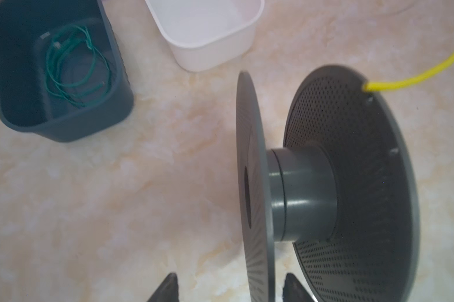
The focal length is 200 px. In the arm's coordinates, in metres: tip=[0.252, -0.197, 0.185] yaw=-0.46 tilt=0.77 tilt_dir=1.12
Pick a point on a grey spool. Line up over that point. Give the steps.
Grey spool: at (330, 197)
Spot straight below the gripper: (228, 255)
Gap right in the picture: about 0.070 m
Gap up in the picture: about 0.045 m
Picture right, in the arm's axes = (cos(yaw), sin(yaw)) = (cos(-0.46), sin(-0.46)) = (0.896, -0.444)
Picture up, in the arm's axes = (-sin(yaw), cos(yaw)) = (0.444, 0.896)
Move = gap right * picture right + gap up * picture up = 0.070 * (0.896, -0.444) + 0.045 * (0.444, 0.896) = (0.083, 0.009) m
Goal = tip + move = (0.252, -0.197) + (0.083, 0.009) = (0.335, -0.188) m
Length of the move = sqrt(0.083^2 + 0.009^2) = 0.083 m
Lined up to begin with (within 0.02 m)? 0.083 >= 0.02, so no
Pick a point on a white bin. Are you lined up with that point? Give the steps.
White bin: at (208, 27)
Spot straight below the gripper: (228, 255)
Gap right in the picture: about -0.033 m
Gap up in the picture: about 0.369 m
Picture right, in the arm's axes = (cos(yaw), sin(yaw)) = (cos(-0.46), sin(-0.46)) = (0.896, -0.444)
Picture up, in the arm's axes = (-sin(yaw), cos(yaw)) = (0.444, 0.896)
Move = gap right * picture right + gap up * picture up = -0.033 * (0.896, -0.444) + 0.369 * (0.444, 0.896) = (0.134, 0.345) m
Goal = tip + move = (0.252, -0.197) + (0.134, 0.345) = (0.386, 0.148) m
Length of the move = sqrt(0.134^2 + 0.345^2) = 0.370 m
Lined up (within 0.02 m)? 0.370 >= 0.02, so no
